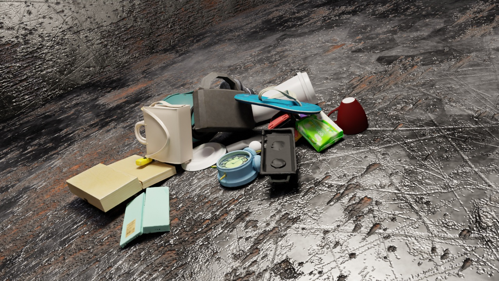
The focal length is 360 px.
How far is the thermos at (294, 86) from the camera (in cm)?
123.8
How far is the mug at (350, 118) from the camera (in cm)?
104.3
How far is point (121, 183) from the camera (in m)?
1.092
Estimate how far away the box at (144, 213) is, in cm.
96.0
